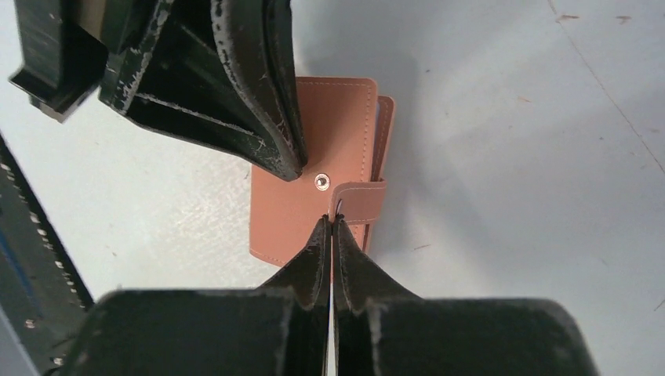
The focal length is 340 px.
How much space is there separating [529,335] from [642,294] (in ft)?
0.60

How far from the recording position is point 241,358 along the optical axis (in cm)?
2.9

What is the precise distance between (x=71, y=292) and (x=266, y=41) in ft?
1.07

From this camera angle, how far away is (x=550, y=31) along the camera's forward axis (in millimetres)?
149

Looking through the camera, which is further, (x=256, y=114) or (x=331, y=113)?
(x=331, y=113)

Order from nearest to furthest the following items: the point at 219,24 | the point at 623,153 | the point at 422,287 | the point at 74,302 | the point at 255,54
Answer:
the point at 219,24 < the point at 255,54 < the point at 623,153 < the point at 422,287 < the point at 74,302

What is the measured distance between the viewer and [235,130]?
0.480 feet

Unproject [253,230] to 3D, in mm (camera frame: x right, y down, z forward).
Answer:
(-47, 25, 196)

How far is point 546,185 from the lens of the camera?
162 millimetres

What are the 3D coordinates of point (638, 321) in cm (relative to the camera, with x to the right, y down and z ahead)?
(14.5, 6.4, 16.0)

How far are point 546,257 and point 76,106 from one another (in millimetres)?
211

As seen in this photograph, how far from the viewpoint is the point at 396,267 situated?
19.6cm

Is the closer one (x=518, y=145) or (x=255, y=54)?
(x=255, y=54)

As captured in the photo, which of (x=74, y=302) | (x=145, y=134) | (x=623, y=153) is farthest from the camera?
(x=74, y=302)

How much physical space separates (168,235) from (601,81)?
0.910 feet

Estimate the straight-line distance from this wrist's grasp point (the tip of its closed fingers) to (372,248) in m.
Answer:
0.06

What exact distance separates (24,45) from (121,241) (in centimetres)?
21.6

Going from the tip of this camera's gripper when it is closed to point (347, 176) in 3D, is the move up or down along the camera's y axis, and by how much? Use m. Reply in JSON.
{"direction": "up", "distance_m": 0.023}

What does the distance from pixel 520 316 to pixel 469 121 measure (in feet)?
0.50

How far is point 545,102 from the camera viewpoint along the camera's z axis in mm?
155

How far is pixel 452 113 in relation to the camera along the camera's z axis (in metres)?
0.17

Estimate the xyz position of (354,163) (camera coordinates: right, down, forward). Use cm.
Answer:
(0.9, -1.2, 16.4)

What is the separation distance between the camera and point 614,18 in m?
0.14

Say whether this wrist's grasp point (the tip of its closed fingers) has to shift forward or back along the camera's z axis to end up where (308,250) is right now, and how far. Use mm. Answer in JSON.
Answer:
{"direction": "back", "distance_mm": 44}

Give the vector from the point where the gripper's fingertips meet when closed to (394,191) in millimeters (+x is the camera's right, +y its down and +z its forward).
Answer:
(34, -15, 38)

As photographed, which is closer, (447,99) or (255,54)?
(255,54)

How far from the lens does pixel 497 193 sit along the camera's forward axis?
6.70 inches
